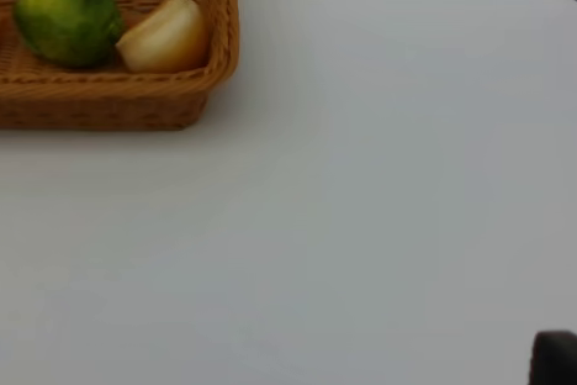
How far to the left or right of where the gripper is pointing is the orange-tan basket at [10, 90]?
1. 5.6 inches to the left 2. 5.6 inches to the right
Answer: 1
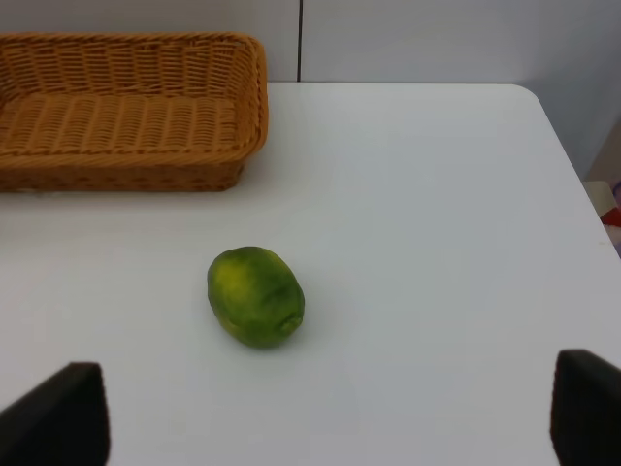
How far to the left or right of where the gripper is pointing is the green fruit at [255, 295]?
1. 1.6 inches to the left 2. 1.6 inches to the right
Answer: 1
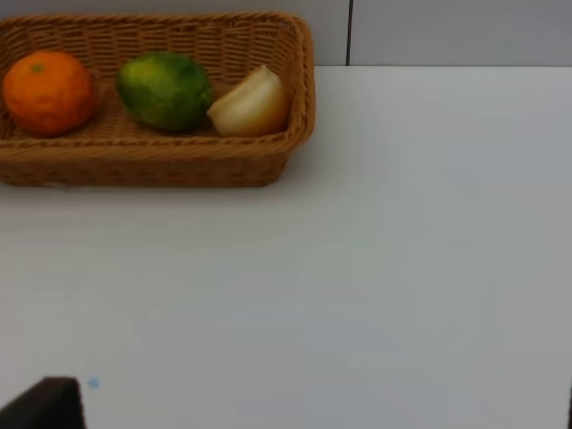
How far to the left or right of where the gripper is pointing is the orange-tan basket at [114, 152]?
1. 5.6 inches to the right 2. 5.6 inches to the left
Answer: 2
